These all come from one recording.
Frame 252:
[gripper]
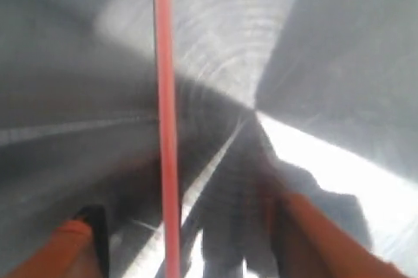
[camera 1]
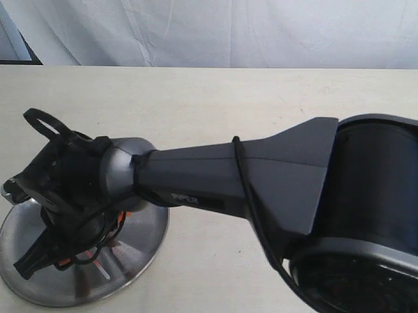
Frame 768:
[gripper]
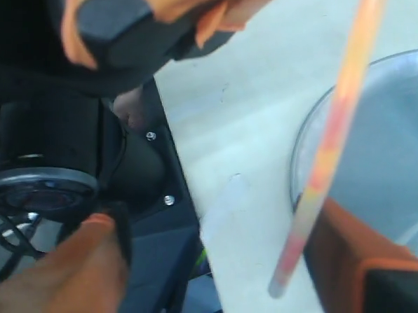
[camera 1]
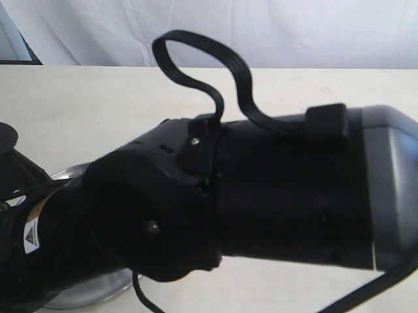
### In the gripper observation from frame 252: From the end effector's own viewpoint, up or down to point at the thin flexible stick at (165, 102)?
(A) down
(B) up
(B)

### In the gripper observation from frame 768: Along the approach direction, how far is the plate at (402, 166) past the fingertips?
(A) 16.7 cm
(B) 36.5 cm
(A)

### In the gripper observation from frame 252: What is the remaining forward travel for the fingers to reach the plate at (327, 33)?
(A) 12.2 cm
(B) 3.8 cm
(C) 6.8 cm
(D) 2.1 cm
(B)

